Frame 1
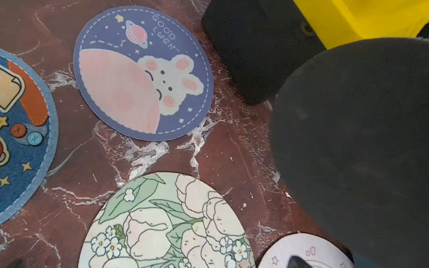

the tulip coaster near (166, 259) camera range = 24.9 cm
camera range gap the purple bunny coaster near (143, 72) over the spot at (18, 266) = 22.3 cm
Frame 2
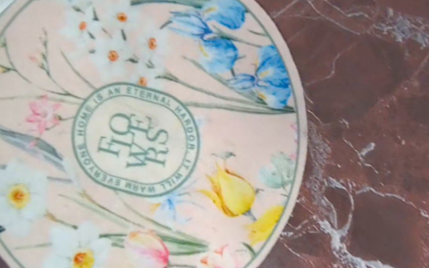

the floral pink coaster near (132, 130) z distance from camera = 18.5 cm
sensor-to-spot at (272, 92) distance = 17.5 cm
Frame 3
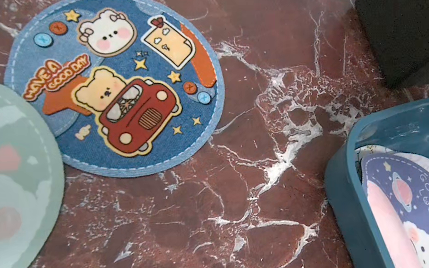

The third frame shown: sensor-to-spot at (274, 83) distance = 34.8 cm
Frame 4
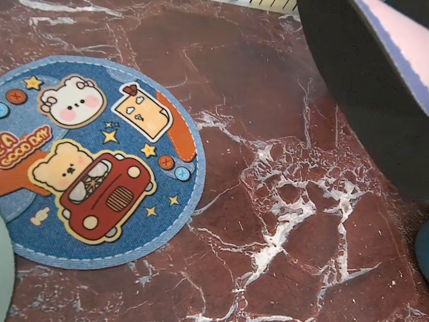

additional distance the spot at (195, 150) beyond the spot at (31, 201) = 6.1 cm
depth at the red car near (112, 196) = 25.8 cm
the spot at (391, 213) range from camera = 33.7 cm
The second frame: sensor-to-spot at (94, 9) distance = 18.6 cm
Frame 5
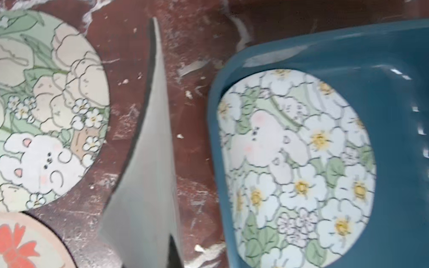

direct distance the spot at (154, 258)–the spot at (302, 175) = 25.0 cm
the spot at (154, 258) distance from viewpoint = 7.6 cm
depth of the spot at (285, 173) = 30.4 cm
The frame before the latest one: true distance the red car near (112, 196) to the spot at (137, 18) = 19.6 cm
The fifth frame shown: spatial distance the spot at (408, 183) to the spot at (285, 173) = 12.6 cm
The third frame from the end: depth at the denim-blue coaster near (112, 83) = 30.4 cm
